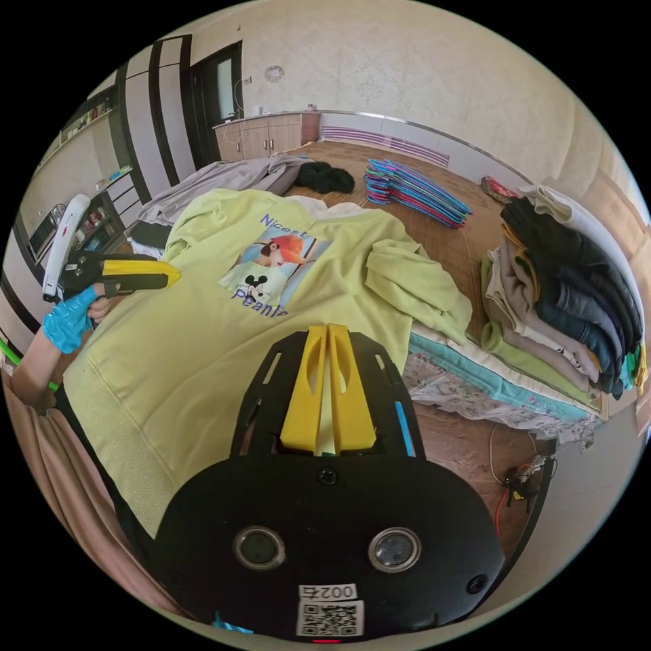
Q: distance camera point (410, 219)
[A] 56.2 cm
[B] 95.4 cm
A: [A]
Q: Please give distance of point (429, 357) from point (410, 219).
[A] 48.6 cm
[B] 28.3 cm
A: [A]
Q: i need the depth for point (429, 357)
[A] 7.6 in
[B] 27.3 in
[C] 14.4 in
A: [C]
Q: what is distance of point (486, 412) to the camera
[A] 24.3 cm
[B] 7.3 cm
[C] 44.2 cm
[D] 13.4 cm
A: [C]
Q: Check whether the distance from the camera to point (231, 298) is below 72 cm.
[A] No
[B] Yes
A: [B]
